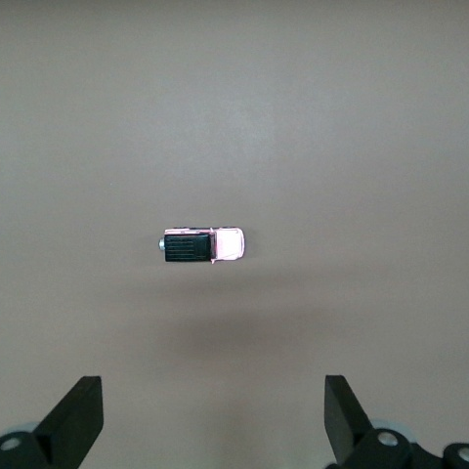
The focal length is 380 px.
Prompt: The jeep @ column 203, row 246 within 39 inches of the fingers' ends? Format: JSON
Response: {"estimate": true}

